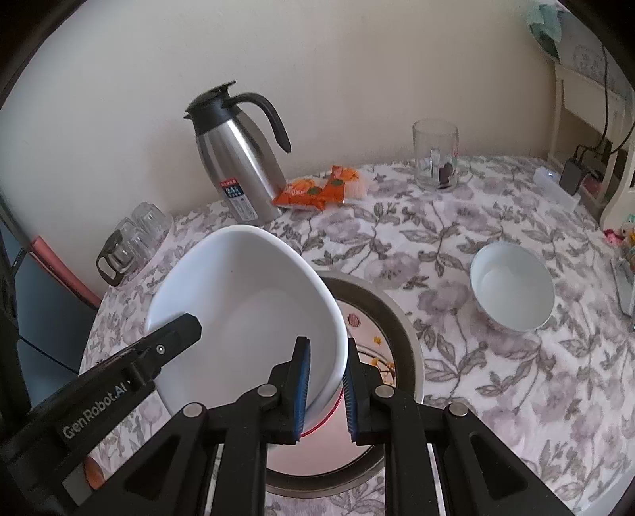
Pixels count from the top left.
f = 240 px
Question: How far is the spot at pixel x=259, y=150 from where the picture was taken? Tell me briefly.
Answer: The distance from the camera to the spot at pixel x=259, y=150 is 365 millimetres.

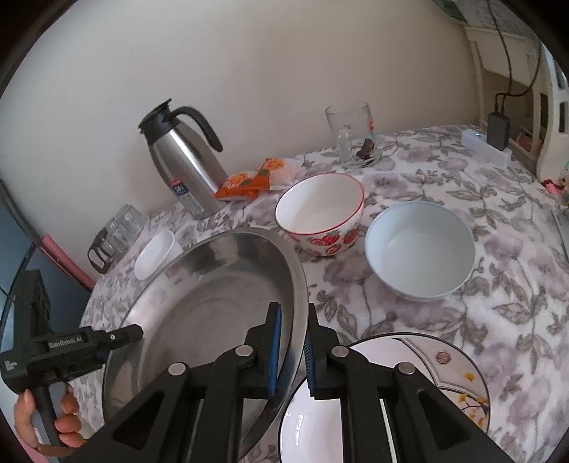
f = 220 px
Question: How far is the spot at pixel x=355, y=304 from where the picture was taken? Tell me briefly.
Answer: The distance from the camera to the spot at pixel x=355, y=304 is 221 millimetres.

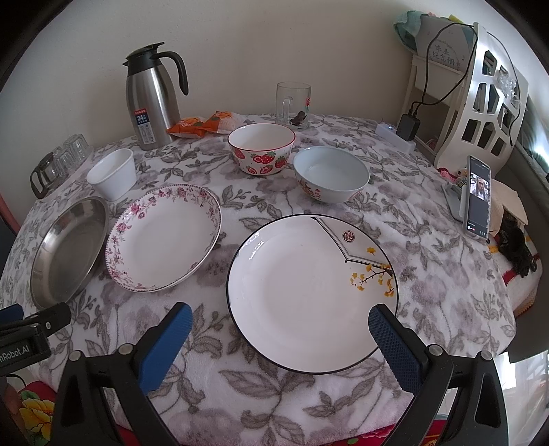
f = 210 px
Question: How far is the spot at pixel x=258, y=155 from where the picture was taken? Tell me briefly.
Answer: The distance from the camera to the spot at pixel x=258, y=155 is 308 millimetres.

